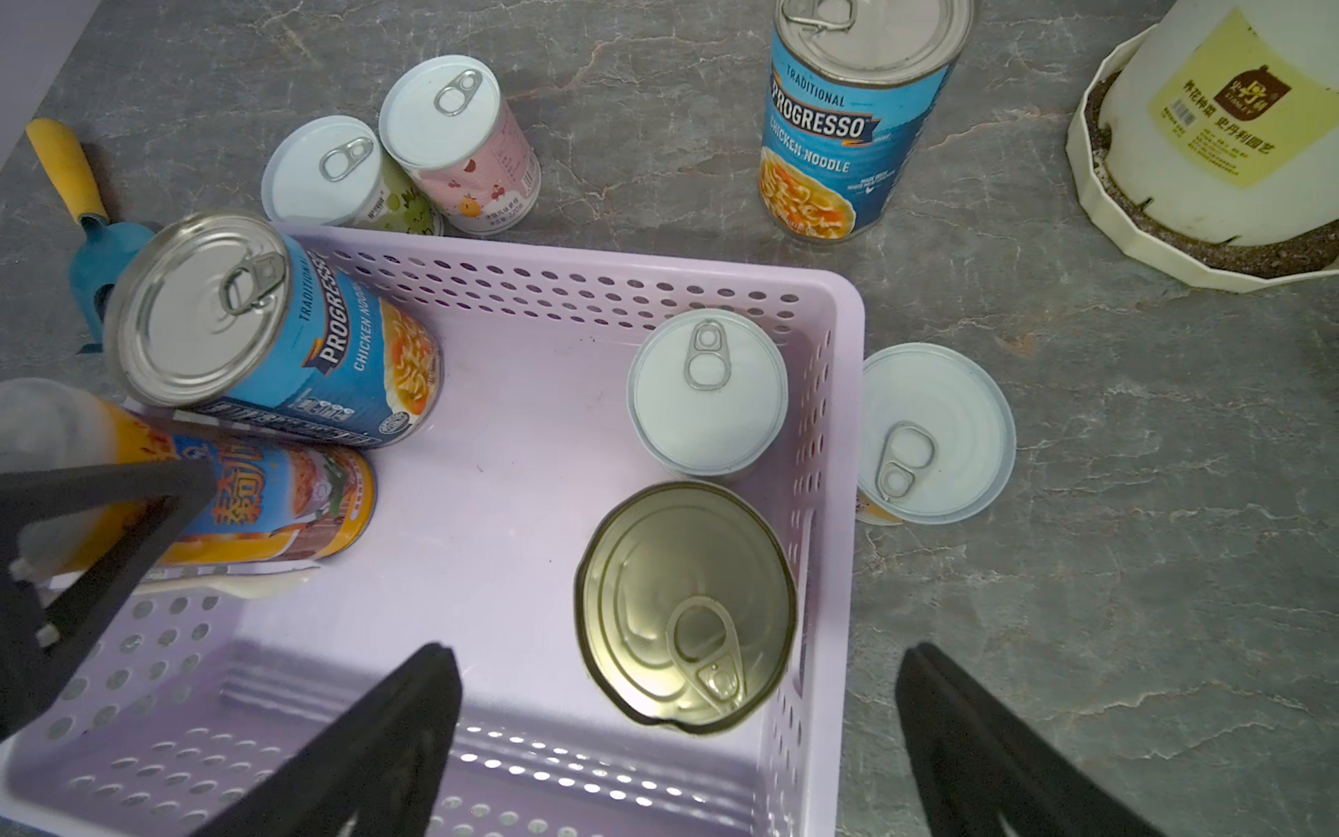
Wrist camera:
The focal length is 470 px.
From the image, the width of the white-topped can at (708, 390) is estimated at 2.9 inches.
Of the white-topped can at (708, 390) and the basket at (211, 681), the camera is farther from the basket.
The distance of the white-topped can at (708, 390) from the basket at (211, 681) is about 12.4 inches.
